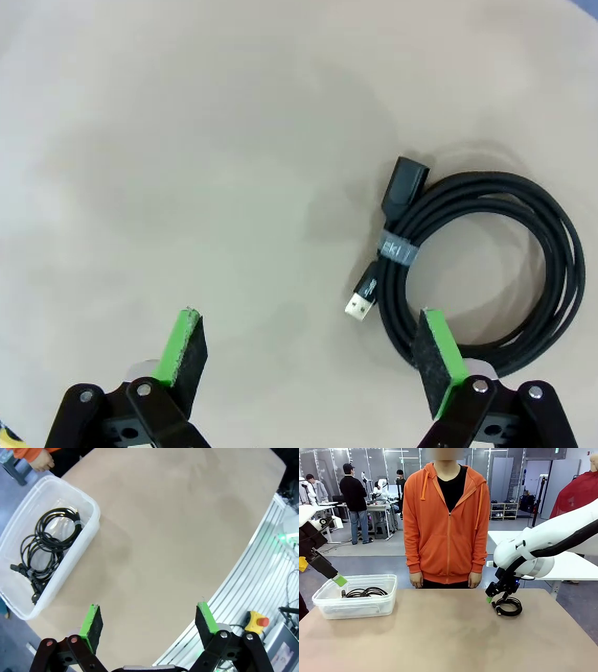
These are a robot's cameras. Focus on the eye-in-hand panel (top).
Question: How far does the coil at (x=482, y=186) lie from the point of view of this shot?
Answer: approximately 18.3 centimetres

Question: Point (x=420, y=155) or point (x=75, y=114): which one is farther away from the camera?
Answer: point (x=75, y=114)

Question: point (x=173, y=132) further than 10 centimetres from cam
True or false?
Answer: true

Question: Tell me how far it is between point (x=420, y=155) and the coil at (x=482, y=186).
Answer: approximately 3.9 centimetres

